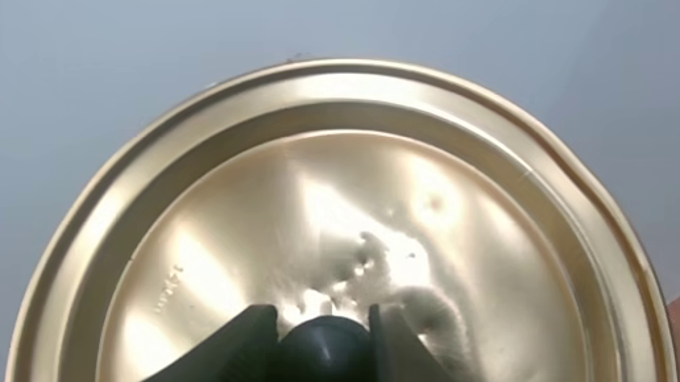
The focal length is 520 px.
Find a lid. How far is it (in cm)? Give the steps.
Pixel: (314, 187)
Edge pixels: (58, 230), (664, 307)
Apparent size = sqrt((664 - 58)^2 + (307 - 230)^2) = 611 px
Real size: about 16.4 cm
Depth = focal length * real size / apparent size = 520 * 16.4 / 611 = 14.0 cm
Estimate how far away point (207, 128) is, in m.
0.151
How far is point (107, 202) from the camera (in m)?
0.147
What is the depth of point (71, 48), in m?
0.306
